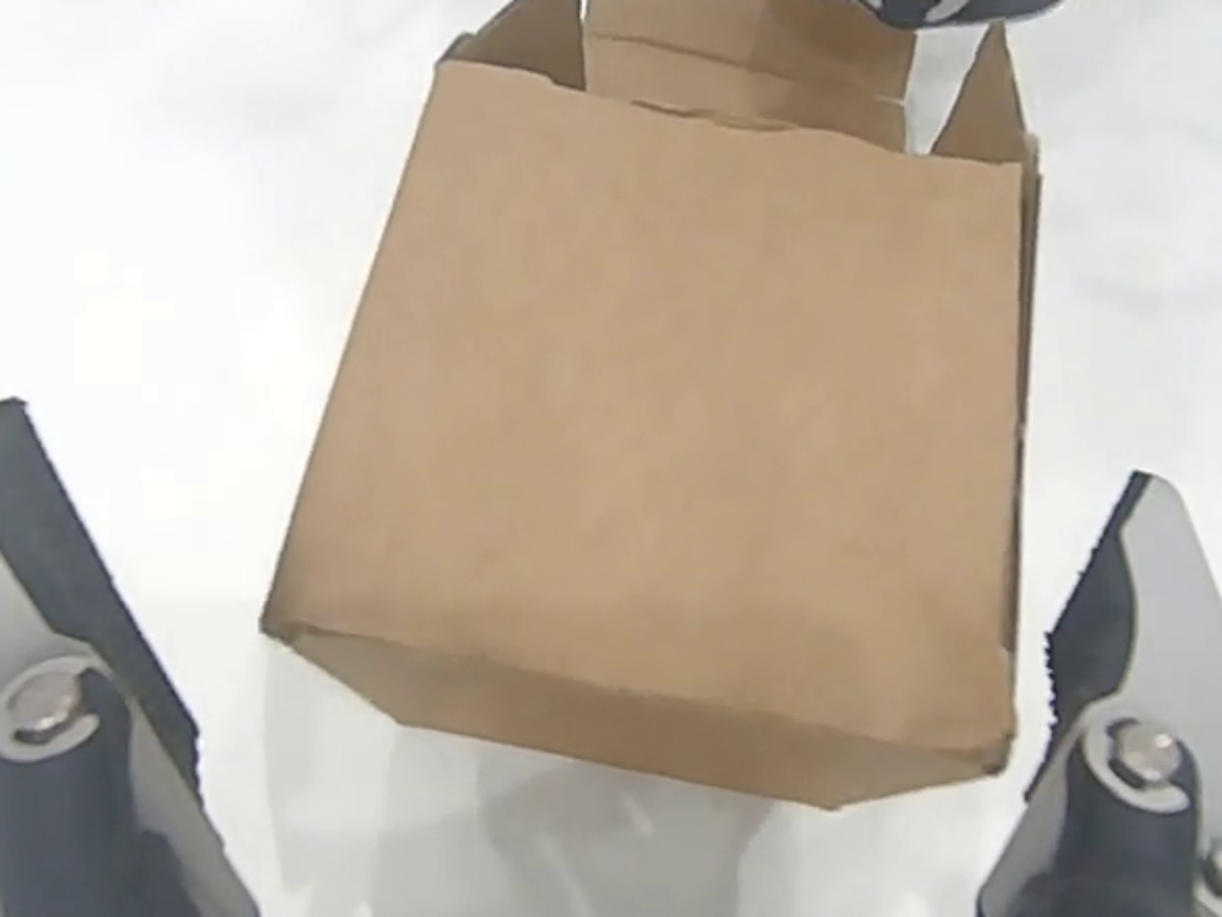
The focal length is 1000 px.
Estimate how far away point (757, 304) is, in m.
0.119
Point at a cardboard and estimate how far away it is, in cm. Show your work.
Pixel: (668, 466)
Edges: (361, 305), (1021, 440)
Apparent span = √((1021 - 361)² + (440 - 305)²) = 674 px
True span ≈ 7.9 cm
Depth = focal length · true span / apparent span = 1000 · 7.9 / 674 = 11.7 cm
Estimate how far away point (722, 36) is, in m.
0.222
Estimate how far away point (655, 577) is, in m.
0.106
